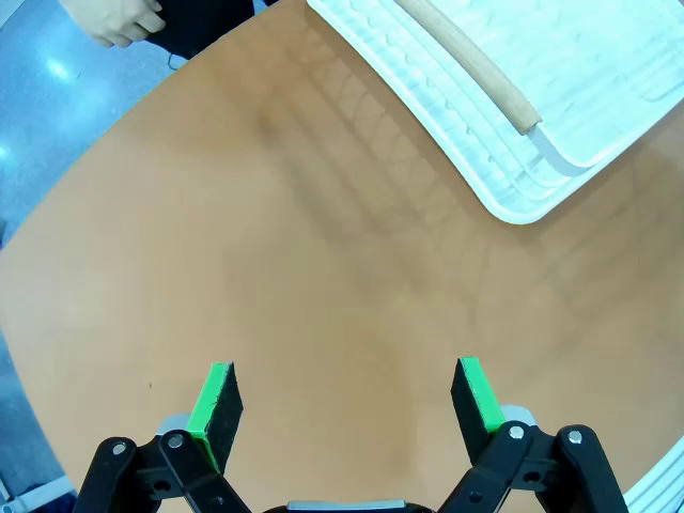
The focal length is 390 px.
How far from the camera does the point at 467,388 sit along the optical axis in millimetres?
120

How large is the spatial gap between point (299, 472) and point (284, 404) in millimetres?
60

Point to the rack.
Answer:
(609, 80)

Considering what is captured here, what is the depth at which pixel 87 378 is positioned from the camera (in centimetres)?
31.9

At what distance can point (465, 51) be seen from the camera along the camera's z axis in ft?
0.57

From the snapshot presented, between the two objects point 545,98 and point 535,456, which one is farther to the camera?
point 545,98

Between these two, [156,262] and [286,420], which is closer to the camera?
[286,420]

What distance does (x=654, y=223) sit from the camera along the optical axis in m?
0.27

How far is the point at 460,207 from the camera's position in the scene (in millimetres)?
292

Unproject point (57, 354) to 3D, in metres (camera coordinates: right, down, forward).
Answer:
(-0.302, 0.097, 0.327)

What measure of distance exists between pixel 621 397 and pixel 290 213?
0.33 meters

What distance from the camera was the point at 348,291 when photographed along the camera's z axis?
296 millimetres

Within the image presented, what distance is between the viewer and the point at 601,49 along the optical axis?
286mm

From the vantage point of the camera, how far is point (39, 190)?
51.27 inches

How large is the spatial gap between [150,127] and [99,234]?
0.386 ft

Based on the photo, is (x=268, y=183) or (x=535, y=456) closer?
(x=535, y=456)

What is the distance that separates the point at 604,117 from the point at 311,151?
270mm

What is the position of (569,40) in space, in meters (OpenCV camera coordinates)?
(0.226, -0.221, 0.292)
